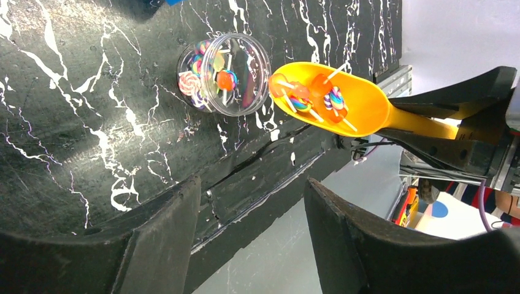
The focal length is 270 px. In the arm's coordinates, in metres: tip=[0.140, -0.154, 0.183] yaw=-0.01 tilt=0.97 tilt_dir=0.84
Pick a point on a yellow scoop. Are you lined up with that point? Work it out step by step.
Yellow scoop: pixel (373, 116)
Going straight down, the gripper lands at: (137, 141)
Gap right in the picture ~ 0.176 m
Gap up in the picture ~ 0.026 m
Picture right, in the arm's axes = (cos(yaw), sin(yaw)) = (cos(-0.01), sin(-0.01)) = (1.000, -0.010)
Picture up, in the arm's axes = (-sin(yaw), cos(yaw)) = (0.010, 1.000)
Move = gap right * picture right + gap up * picture up = 0.176 * (1.000, -0.010) + 0.026 * (0.010, 1.000) = (0.176, 0.024) m
Target = tip + move = (0.140, -0.154) + (0.176, 0.024) = (0.316, -0.130) m
Distance to move = sqrt(0.176**2 + 0.024**2) = 0.178 m
Lined up (within 0.02 m)? 0.178 >= 0.02, so no
